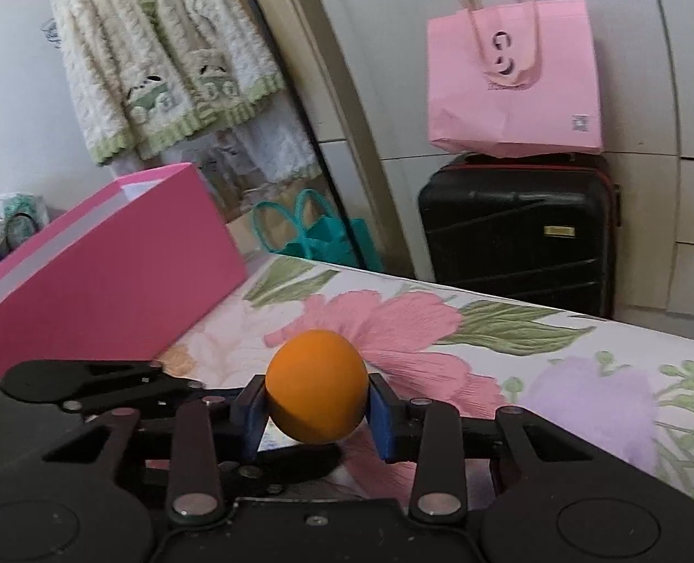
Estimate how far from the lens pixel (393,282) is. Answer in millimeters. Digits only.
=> 271
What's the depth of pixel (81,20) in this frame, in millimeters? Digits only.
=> 704
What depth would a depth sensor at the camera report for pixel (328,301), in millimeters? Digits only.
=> 277
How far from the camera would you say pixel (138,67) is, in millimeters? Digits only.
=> 820
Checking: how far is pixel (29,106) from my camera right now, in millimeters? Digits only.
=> 1084
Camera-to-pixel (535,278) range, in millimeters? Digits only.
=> 655
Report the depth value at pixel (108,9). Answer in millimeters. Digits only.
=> 736
